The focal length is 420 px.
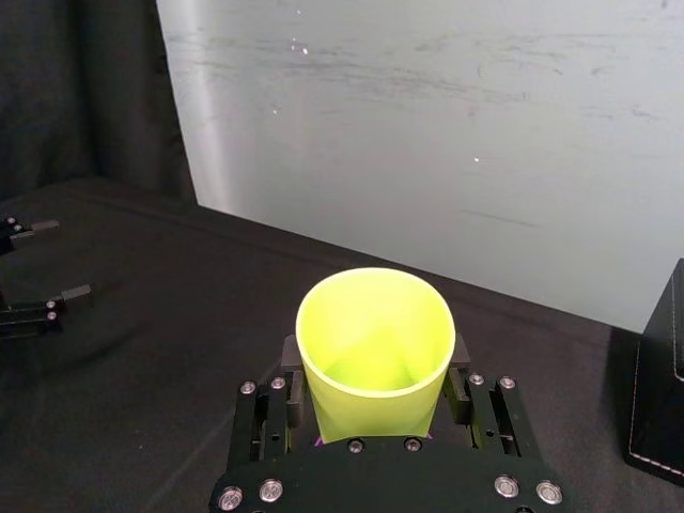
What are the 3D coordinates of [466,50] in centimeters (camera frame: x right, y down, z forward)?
(16.7, -29.5, 58.1)

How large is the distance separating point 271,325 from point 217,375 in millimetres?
73

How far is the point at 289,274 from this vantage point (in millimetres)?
476

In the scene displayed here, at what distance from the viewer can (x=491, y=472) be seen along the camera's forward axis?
0.11 metres

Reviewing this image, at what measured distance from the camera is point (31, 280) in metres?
0.47

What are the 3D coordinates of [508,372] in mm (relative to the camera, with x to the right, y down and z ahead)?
(134, 91, 348)

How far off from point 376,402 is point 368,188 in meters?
0.67

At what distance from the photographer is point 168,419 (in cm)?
31.7

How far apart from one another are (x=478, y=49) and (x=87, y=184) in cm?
65.5

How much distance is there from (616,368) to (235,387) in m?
0.32

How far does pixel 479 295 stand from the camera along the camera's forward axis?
432mm

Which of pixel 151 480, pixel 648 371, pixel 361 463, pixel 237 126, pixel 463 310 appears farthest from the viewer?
pixel 237 126

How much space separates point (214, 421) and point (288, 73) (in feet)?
2.09

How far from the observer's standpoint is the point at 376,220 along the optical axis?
2.651ft

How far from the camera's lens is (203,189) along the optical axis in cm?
105.6

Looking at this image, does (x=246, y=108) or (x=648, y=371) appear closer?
(x=648, y=371)

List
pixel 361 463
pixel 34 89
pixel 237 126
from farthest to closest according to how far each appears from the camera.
pixel 237 126 > pixel 34 89 > pixel 361 463

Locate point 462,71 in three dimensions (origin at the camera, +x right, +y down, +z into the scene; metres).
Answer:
(0.165, -0.274, 0.596)

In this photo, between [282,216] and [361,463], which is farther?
[282,216]

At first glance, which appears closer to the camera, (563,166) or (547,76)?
(547,76)

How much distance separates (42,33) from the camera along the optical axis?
63.2cm

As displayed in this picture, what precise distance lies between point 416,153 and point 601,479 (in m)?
0.54

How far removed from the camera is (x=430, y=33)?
0.60 meters
